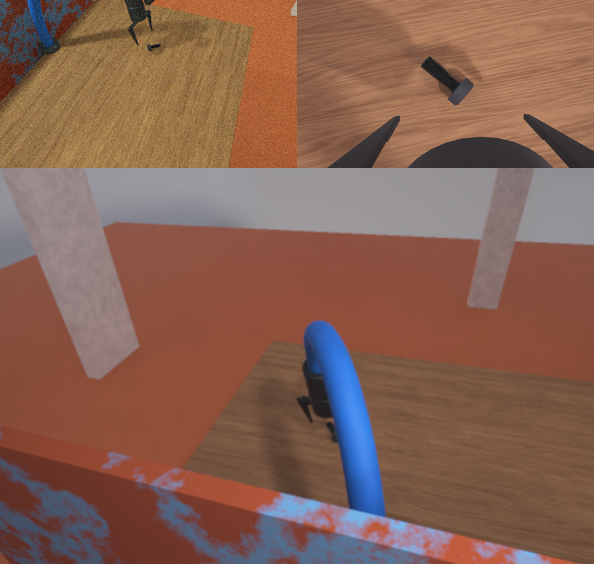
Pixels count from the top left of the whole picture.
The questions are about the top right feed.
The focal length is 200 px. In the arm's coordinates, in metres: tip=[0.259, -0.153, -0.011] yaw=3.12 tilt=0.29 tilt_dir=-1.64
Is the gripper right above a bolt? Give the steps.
Bolt: at (448, 81)
Spot straight below the gripper: (457, 111)
Gap right in the picture ≈ -0.010 m
Gap up in the picture ≈ 0.033 m
Picture right, in the arm's axes = (cos(yaw), sin(yaw)) = (cos(3.12), sin(3.12)) = (-1.000, 0.022)
Picture up, in the arm's axes = (-sin(yaw), cos(yaw)) = (-0.022, -1.000)
Move = gap right * picture right + gap up * picture up = -0.010 * (-1.000, 0.022) + 0.033 * (-0.022, -1.000) = (0.009, -0.033) m
Target = tip + move = (0.259, -0.153) + (0.009, -0.033) = (0.268, -0.186) m
Length of the move = sqrt(0.009^2 + (-0.033)^2) = 0.034 m
Lined up (within 0.02 m)? 0.034 >= 0.02, so no
